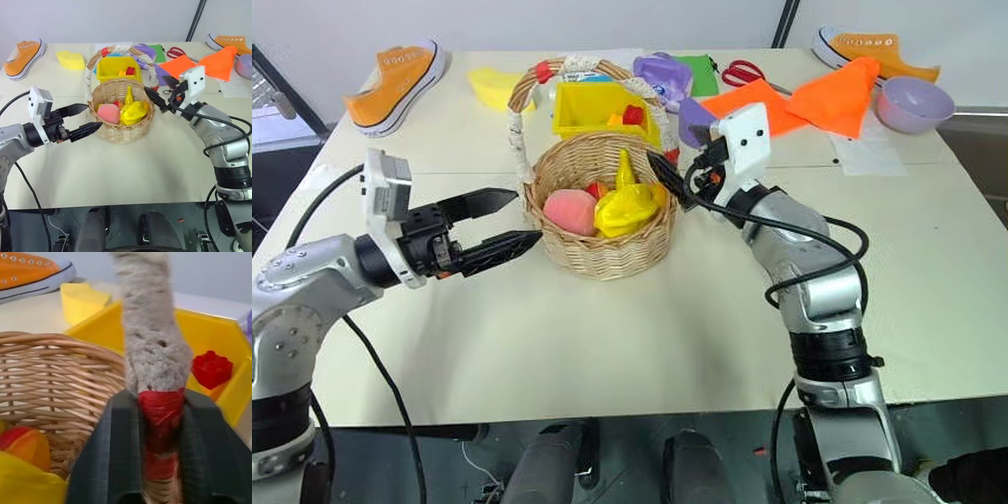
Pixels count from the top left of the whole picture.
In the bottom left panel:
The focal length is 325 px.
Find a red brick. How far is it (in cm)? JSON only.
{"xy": [212, 368], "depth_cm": 32.4}
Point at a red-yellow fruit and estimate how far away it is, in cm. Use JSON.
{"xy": [25, 445], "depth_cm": 20.5}
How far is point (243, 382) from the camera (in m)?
0.32
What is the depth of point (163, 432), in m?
0.08
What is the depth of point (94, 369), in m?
0.23
